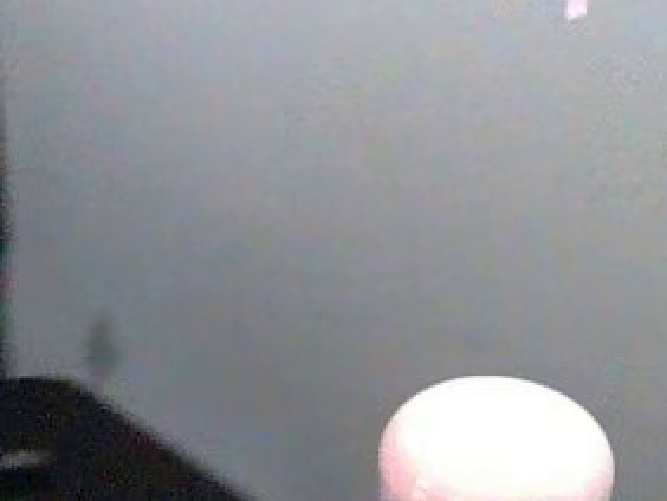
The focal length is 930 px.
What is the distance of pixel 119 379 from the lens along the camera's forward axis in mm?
851

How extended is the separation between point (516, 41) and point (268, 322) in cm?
28.4

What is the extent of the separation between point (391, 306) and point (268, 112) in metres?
0.165

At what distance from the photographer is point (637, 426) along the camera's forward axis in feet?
1.409

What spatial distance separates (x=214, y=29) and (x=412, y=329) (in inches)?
10.59

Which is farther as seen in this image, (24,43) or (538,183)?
(24,43)

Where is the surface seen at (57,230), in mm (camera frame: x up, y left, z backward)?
(17, 257, -910)

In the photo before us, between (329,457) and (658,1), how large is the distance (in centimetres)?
36.2

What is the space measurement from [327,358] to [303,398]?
1.64 inches

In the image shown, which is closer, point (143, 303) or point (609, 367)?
point (609, 367)

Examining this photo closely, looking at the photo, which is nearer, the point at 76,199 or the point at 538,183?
the point at 538,183

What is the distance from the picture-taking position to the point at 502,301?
0.490 meters

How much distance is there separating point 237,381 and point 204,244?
0.106 m

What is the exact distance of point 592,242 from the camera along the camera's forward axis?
441mm

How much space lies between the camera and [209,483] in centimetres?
72.0

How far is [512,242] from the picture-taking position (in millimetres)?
481

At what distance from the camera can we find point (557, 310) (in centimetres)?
46.1

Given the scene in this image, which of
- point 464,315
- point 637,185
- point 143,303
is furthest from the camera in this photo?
point 143,303

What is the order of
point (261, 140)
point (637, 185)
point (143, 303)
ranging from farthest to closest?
1. point (143, 303)
2. point (261, 140)
3. point (637, 185)

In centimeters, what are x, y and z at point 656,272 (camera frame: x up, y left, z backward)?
(-1.0, -14.8, -41.5)

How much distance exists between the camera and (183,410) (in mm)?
768

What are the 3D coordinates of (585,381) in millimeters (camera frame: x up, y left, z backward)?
(-65, -126, -451)

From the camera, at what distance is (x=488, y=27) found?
48.0 cm
